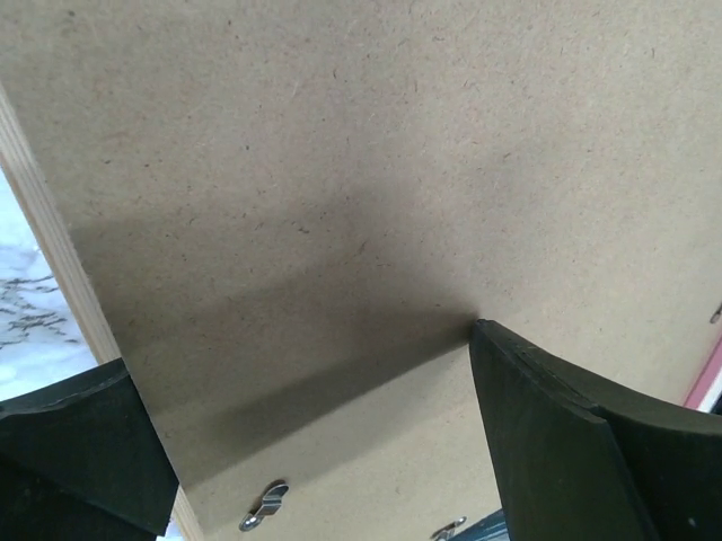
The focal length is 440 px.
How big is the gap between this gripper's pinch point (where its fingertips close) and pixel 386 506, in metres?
0.09

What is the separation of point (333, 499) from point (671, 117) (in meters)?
0.17

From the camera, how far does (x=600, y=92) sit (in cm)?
12.1

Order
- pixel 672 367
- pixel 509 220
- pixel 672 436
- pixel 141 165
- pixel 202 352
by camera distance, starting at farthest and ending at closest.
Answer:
pixel 672 367, pixel 509 220, pixel 202 352, pixel 141 165, pixel 672 436

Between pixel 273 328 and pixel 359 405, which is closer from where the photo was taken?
pixel 273 328

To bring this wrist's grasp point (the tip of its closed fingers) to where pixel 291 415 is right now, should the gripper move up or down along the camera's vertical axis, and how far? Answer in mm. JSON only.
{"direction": "down", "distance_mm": 21}

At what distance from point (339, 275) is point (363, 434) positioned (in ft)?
0.22

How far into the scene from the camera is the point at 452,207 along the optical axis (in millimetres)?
115

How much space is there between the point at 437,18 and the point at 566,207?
0.08 m

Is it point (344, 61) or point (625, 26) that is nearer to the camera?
point (344, 61)

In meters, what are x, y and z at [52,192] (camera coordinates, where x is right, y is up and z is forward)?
(-0.050, 0.014, 0.070)

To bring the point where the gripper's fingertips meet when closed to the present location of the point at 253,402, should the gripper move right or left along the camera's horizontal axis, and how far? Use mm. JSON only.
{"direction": "left", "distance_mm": 23}

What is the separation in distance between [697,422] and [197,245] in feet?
0.29

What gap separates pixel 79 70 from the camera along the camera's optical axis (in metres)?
0.07

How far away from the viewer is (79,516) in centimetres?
7.6

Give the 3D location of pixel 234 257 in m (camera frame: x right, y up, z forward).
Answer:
(-0.027, 0.004, 0.092)

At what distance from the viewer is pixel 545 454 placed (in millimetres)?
90

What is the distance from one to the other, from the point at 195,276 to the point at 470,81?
7.3cm

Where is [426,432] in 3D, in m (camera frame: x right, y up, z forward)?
(0.024, -0.059, 0.167)

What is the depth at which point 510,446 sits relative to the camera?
0.360ft

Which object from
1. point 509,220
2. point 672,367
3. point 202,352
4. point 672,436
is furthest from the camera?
point 672,367

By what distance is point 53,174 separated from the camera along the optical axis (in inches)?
2.73

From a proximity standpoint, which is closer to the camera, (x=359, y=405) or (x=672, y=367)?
(x=359, y=405)

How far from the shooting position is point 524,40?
99 millimetres

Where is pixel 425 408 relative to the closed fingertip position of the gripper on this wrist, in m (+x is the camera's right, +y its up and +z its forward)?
(0.029, -0.029, 0.009)

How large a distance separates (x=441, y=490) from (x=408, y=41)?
18.7 cm

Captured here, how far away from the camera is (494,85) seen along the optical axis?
0.333 ft
